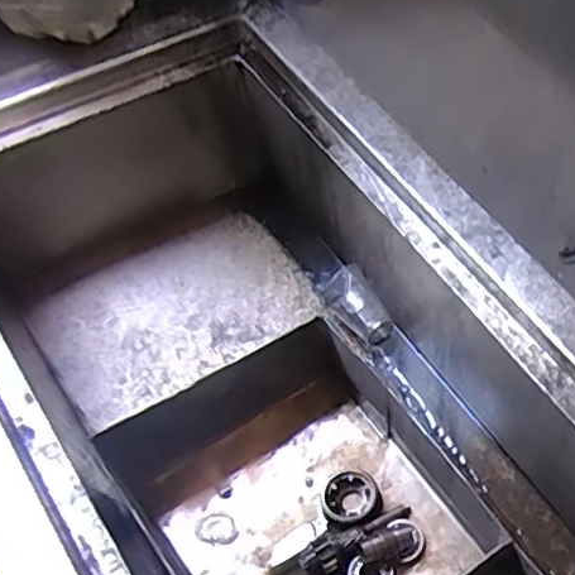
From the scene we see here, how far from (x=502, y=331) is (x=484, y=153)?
0.723ft

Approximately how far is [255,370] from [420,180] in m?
0.27

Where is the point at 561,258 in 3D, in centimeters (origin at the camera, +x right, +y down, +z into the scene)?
(26.8, -3.1, 67.0)

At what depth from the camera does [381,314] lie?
0.88 metres

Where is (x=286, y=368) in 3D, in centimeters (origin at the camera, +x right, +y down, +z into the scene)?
(0.2, 9.3, 81.0)

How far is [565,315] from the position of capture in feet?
2.07

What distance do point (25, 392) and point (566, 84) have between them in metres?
0.64

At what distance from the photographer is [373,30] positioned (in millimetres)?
915

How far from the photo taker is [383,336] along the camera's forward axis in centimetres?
89.0

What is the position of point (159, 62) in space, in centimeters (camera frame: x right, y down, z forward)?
(-13.6, -25.6, 98.6)

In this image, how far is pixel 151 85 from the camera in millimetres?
974

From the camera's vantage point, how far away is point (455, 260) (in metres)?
0.73

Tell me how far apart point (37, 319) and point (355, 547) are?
0.54 meters

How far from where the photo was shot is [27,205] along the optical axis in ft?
3.28

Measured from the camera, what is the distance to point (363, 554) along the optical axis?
689 millimetres

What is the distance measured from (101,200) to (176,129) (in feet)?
0.44

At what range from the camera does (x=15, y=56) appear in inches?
38.45
